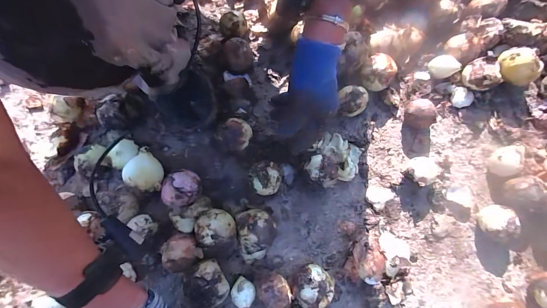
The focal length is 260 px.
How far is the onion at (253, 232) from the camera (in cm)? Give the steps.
Edges: (252, 208), (251, 263)
Physical size ~ 8.9 cm
Size in pixels = sqrt((252 - 251)**2 + (263 - 208)**2) = 55 px
Depth = focal length * physical size / size in pixels = 260 * 8.9 / 55 = 42.1 cm
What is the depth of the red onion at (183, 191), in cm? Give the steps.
Edges: (161, 188), (201, 188)
Physical size ~ 6.9 cm
Size in pixels = 201 - 161 = 40 px
Depth = focal length * physical size / size in pixels = 260 * 6.9 / 40 = 44.9 cm
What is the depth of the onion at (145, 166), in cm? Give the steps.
Edges: (128, 161), (160, 189)
Physical size ~ 7.3 cm
Size in pixels = sqrt((160 - 128)**2 + (189 - 161)**2) = 43 px
Depth = focal length * physical size / size in pixels = 260 * 7.3 / 43 = 44.1 cm
